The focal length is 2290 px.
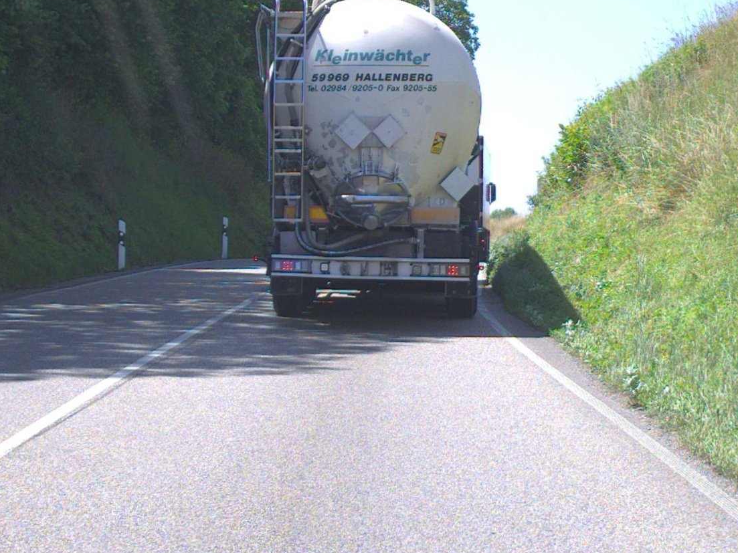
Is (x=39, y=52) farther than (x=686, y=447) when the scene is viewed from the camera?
Yes

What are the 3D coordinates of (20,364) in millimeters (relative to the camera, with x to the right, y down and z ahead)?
(-3167, 789, 20910)

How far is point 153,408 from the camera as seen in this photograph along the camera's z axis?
16.9 metres

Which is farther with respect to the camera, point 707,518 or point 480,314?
point 480,314

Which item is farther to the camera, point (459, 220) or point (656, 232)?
point (656, 232)

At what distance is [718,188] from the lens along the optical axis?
2925 cm

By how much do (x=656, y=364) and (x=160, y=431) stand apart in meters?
5.29

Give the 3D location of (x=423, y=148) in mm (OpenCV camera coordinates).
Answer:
(613, -1426, 25554)

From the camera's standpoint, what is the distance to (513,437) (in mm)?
15514

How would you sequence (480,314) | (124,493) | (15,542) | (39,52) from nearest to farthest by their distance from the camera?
(15,542)
(124,493)
(480,314)
(39,52)

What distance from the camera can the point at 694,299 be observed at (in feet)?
79.4

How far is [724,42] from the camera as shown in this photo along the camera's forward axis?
1426 inches

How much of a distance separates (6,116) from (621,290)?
60.9 feet

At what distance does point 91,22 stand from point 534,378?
98.9 ft

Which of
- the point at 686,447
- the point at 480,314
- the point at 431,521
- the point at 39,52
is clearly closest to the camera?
the point at 431,521

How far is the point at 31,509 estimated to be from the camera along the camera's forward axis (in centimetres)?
1167

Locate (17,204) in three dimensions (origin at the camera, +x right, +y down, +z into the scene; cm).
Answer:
(-614, -125, 4027)

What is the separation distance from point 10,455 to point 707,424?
4807 mm

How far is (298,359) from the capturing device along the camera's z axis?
22.1m

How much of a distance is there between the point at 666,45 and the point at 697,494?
83.9 ft

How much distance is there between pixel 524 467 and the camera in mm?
13917

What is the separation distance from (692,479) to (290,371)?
7724mm

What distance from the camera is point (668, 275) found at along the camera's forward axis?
25.8 meters
